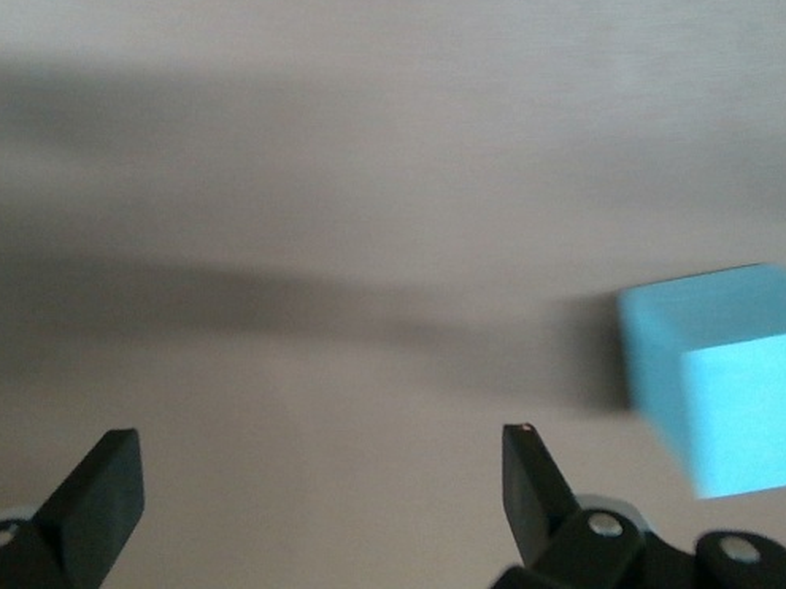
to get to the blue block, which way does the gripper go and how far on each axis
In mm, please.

right 141 mm, then up 4 mm, then forward 42 mm

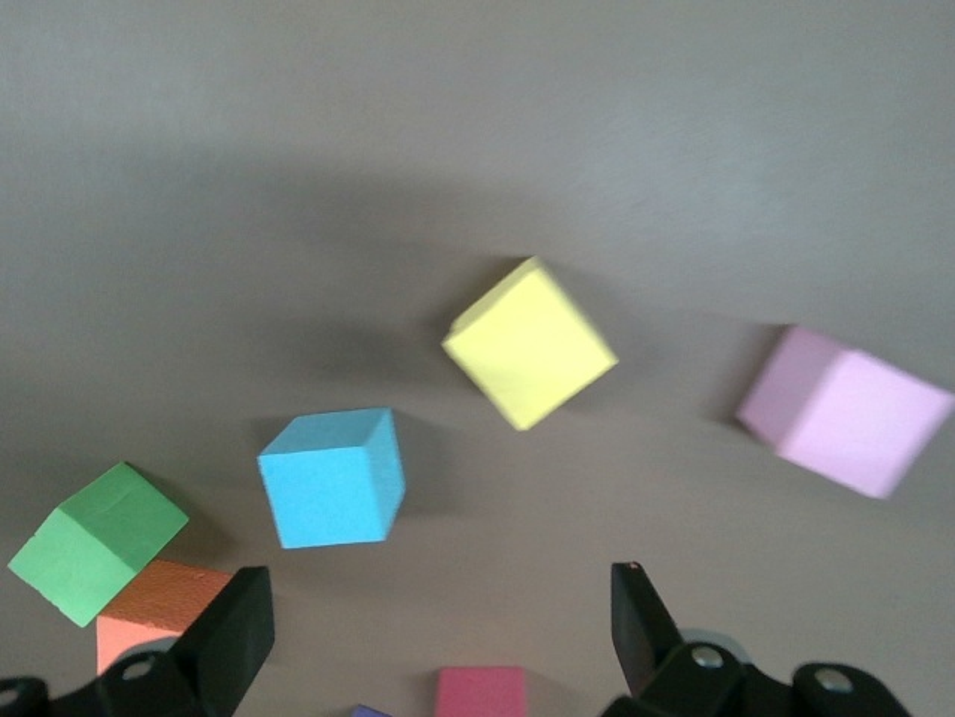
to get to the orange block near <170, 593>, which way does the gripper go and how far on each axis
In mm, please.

left 194 mm, then down 120 mm, then forward 208 mm

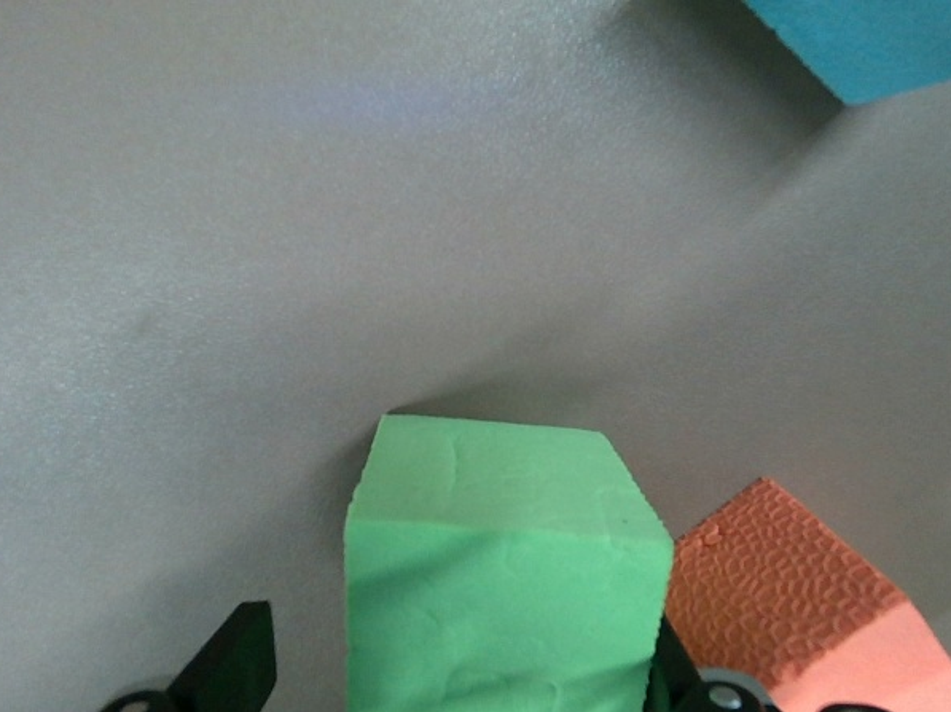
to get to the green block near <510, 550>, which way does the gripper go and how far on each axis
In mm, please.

right 14 mm, then up 37 mm, then back 53 mm

